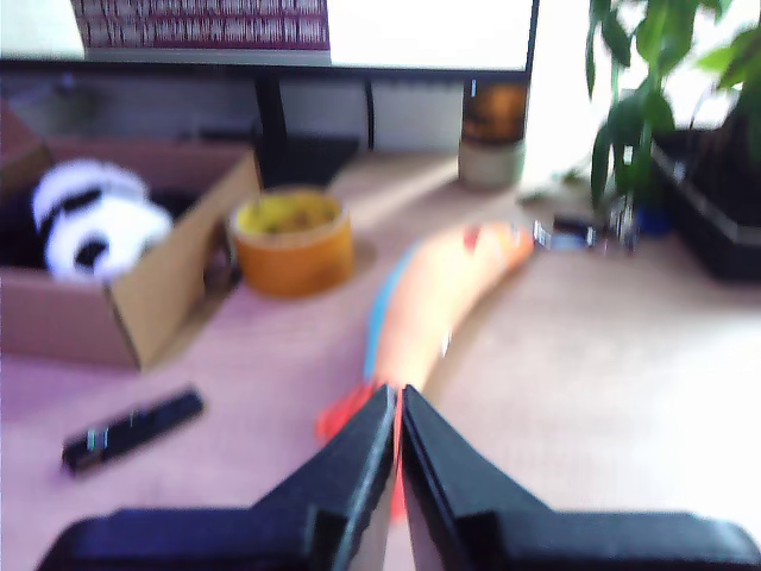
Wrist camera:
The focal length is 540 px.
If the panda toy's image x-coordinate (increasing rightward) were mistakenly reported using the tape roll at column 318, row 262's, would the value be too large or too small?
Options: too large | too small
too large

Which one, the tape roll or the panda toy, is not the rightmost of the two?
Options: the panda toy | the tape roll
the panda toy

